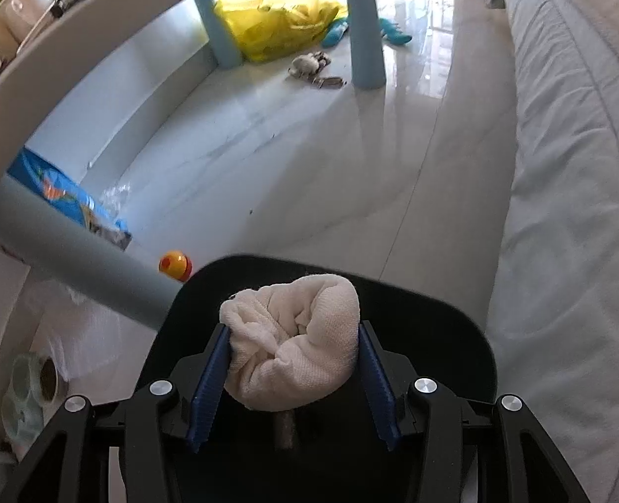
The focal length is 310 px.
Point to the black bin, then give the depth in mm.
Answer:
(457, 336), 164 mm

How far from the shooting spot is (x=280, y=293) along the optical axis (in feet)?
0.415

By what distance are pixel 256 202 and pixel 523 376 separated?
524mm

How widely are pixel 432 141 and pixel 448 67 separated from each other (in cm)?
32.3

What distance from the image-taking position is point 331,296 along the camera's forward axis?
11.5 cm

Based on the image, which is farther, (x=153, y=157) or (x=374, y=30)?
(x=153, y=157)

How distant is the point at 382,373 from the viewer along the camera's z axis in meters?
0.084

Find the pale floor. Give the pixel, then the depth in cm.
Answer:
(294,163), 59.6 cm

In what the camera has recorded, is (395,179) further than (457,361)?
Yes

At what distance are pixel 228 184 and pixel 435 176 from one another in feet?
1.359

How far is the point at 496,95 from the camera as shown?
59.5cm

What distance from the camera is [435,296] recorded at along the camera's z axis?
44.4 cm

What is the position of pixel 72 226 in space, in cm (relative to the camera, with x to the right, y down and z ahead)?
(-19.5, -2.1, 19.6)

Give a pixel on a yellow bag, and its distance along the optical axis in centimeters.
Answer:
[284,25], 69.3 centimeters

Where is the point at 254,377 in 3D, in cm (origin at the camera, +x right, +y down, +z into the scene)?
(-2.0, 4.5, 10.2)

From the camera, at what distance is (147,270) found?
0.955ft

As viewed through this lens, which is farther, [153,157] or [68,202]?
[153,157]

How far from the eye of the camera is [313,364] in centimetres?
10.1

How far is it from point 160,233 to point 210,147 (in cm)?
23.7

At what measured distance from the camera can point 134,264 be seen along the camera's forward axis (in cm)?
27.2
